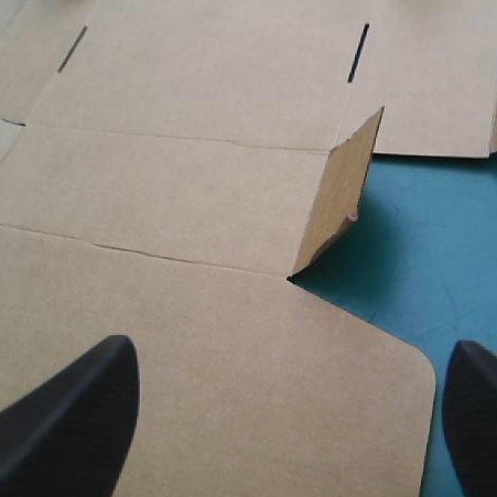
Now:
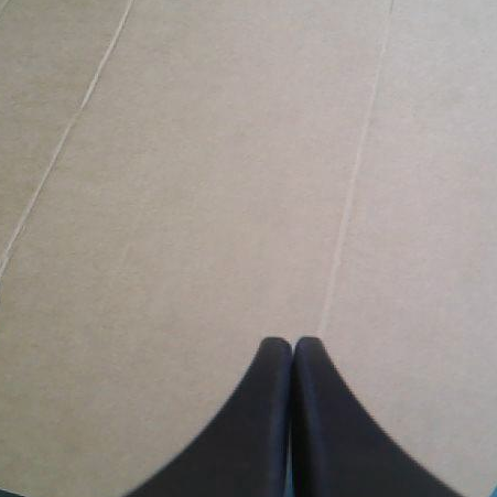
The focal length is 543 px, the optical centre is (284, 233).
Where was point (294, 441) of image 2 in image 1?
on the gripper
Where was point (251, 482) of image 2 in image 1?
on the gripper
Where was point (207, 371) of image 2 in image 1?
out of view
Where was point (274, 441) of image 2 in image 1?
on the gripper
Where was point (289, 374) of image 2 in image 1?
on the gripper
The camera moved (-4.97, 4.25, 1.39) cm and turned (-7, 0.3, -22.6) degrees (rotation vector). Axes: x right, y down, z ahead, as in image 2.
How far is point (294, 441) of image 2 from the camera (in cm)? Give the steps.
Match in image 1: it moves with the camera, so can't triangulate
Depth ≈ 9.9 cm
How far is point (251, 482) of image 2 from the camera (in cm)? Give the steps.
Match in image 1: it moves with the camera, so can't triangulate
Depth ≈ 6.8 cm
